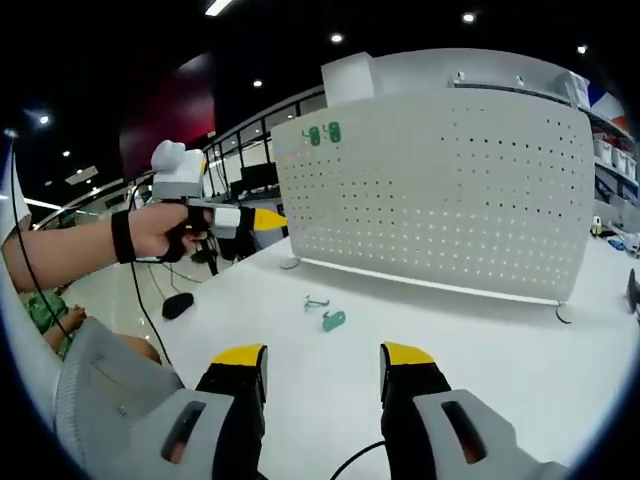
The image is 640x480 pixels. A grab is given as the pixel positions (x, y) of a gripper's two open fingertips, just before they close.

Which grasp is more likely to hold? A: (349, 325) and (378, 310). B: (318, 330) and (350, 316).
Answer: B

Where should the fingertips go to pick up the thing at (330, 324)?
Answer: [[317, 329], [351, 317]]

